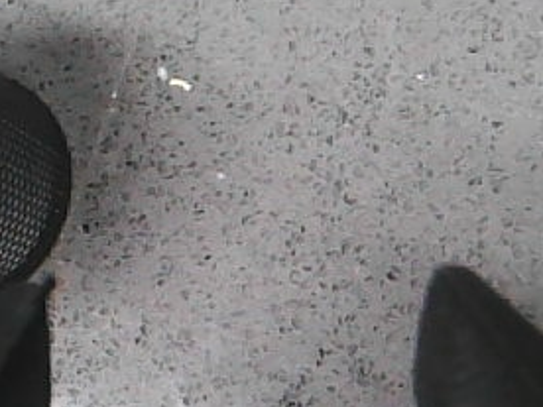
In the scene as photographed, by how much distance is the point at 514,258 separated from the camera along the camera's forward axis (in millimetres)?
282

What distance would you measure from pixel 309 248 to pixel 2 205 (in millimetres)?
90

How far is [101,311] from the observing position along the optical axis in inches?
11.81

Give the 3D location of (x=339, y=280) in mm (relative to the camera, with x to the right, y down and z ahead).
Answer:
(20, 22, 289)

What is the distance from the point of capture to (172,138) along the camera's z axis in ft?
1.006

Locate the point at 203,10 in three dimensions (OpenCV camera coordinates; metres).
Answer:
(-0.022, -0.064, 0.313)

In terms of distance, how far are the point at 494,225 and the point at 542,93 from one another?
42 mm

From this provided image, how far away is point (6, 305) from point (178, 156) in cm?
20.2

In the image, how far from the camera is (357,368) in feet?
0.933

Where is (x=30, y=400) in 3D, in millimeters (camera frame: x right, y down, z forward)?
(-25, 20, 101)

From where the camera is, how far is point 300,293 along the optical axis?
11.44 inches

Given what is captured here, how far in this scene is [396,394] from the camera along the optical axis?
0.281 meters

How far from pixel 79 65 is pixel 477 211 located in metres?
0.136

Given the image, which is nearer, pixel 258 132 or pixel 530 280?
pixel 530 280

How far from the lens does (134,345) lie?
0.972ft

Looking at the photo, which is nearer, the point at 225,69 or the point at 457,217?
the point at 457,217

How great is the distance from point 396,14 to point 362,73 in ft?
0.072

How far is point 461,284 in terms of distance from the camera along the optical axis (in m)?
0.110

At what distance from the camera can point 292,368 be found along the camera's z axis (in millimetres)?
287

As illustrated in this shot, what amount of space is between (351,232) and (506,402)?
0.204m
